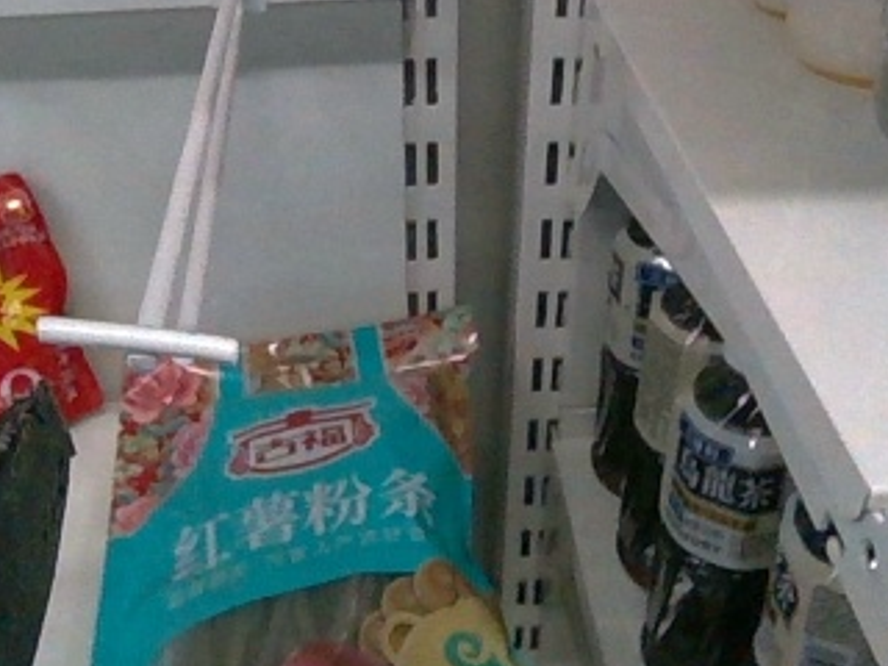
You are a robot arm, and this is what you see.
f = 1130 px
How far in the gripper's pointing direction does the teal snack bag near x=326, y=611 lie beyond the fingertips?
~0.233m.
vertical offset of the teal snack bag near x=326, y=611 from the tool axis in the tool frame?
0.313m down.
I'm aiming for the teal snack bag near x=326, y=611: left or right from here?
Left.
